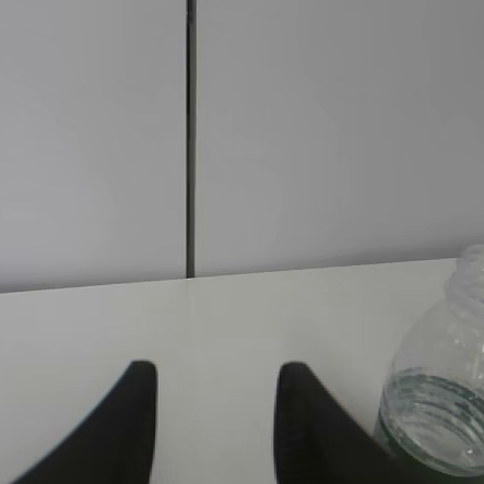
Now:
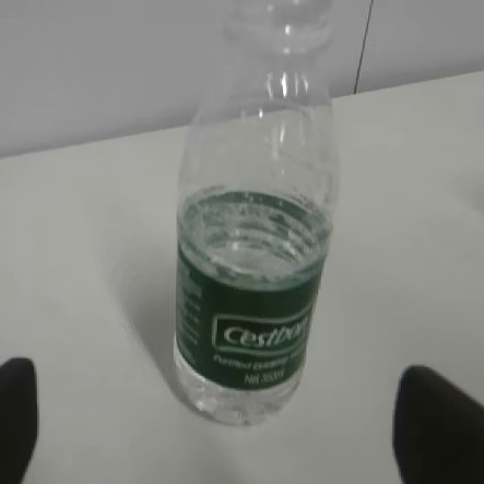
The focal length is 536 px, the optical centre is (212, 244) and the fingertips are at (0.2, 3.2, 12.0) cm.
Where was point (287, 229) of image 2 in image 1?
[470, 417]
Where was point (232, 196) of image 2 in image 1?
[425, 378]
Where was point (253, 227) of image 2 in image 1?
[439, 406]
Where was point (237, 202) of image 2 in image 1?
[429, 384]
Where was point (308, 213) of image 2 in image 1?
out of view
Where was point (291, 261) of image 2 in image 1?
[470, 444]
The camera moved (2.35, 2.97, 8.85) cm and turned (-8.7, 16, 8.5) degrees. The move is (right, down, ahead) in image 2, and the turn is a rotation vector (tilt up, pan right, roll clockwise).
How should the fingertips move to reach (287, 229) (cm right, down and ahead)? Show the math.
In image 1: (470, 417)
Lens distortion: small
Without the rotation = (470, 417) rotated by (8.7, -16, -8.5) degrees = (313, 295)
Parallax in y = 295 - 229 = 66 px
Pixels from centre = 295 - 244 = 51 px
Depth = (focal length * move down - pixels from centre * move ahead) / parallax = (536 * 2.97 - 51 * 8.85) / 66 = (1591.92 - 451.35) / 66 = 1140.57 / 66 = 17.3 cm
Right of the camera = (x - centre x) * depth / focal length = (287 - 212) * 17.3 / 536 = 2.4 cm
Down from the camera = (y - centre y) * depth / focal length = (229 - 244) * 17.3 / 536 = -0.5 cm
From the fingertips = (right, down, depth) - fingertips = (2.4, -0.5, 17.3) - (0.2, 3.2, 12.0) = (2.2, -3.7, 5.3) cm
Between the fingers? no
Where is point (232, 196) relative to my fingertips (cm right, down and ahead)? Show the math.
In image 1: (425, 378)
Lens distortion: small
Without the rotation = (425, 378) rotated by (8.7, -16, -8.5) degrees = (273, 268)
Parallax in y = 268 - 196 = 72 px
Pixels from centre = 268 - 244 = 24 px
Depth = (focal length * move down - pixels from centre * move ahead) / parallax = (536 * 2.97 - 24 * 8.85) / 72 = (1591.92 - 212.4) / 72 = 1379.52 / 72 = 19.2 cm
Right of the camera = (x - centre x) * depth / focal length = (232 - 212) * 19.2 / 536 = 0.7 cm
Down from the camera = (y - centre y) * depth / focal length = (196 - 244) * 19.2 / 536 = -1.7 cm
From the fingertips = (right, down, depth) - fingertips = (0.7, -1.7, 19.2) - (0.2, 3.2, 12.0) = (0.5, -4.9, 7.2) cm
Between the fingers? no
